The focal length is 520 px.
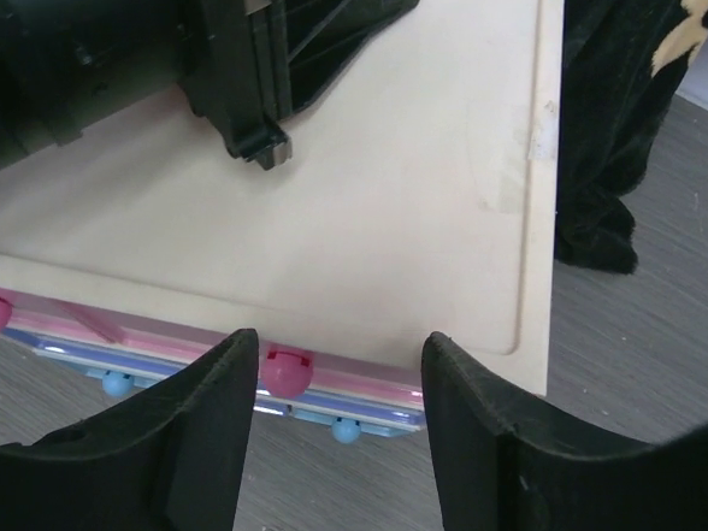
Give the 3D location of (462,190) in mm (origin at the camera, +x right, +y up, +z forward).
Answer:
(37, 25, 177)

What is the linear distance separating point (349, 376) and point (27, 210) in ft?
0.388

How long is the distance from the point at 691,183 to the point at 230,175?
0.460 meters

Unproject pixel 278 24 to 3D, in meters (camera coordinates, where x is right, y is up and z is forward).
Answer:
(-0.019, 0.061, 0.134)

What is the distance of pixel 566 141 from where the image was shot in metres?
0.340

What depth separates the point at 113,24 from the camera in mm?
109

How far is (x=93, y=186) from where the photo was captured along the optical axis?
0.165 meters

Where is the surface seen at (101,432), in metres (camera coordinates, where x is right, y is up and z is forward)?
(-0.037, -0.025, 0.075)

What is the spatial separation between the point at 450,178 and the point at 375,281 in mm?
46

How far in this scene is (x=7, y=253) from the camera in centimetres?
15.5

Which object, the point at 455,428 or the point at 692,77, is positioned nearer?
the point at 455,428

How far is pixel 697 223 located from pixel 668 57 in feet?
0.552

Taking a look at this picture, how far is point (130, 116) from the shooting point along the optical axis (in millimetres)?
175

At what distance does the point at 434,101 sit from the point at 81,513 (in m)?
0.170

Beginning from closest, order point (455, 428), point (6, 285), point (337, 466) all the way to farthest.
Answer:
point (455, 428) < point (6, 285) < point (337, 466)

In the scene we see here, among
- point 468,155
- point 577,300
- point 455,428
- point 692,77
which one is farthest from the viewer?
point 692,77

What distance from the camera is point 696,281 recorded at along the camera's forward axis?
0.441 m

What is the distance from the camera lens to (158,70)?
126 millimetres

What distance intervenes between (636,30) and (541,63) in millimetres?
176

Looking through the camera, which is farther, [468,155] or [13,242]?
[468,155]

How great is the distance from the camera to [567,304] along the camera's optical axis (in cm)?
42.0

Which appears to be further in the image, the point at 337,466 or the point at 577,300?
the point at 577,300

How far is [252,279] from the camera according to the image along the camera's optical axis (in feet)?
0.522
